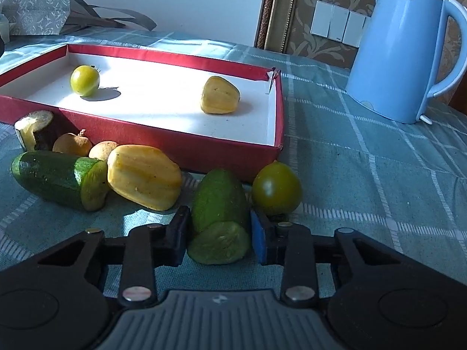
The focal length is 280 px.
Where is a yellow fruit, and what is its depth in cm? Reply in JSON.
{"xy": [220, 95], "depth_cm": 28.8}
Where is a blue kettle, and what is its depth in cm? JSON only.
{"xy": [404, 54], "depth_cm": 34.5}
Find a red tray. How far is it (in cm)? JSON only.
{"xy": [132, 136], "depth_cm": 19.7}
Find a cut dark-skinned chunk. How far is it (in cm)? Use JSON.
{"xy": [35, 129], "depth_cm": 17.9}
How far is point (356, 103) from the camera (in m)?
0.42
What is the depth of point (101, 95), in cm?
29.5
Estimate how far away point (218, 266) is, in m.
0.15
